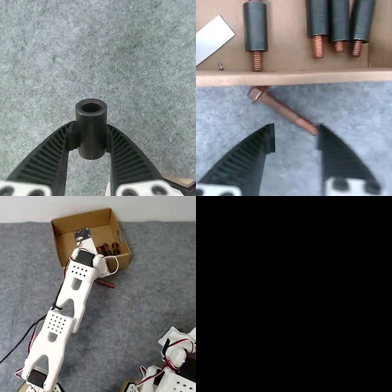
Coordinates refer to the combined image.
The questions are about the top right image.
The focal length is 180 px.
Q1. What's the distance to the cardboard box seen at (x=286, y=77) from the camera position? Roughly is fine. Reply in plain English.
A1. Roughly 4 inches from the viewpoint.

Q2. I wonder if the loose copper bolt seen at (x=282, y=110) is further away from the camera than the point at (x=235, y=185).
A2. Yes

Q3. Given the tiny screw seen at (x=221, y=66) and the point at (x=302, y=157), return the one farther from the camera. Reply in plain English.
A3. The point at (x=302, y=157), I'd say.

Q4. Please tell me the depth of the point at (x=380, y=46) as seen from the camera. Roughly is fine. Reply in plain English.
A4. The point at (x=380, y=46) sits about 7 inches away.

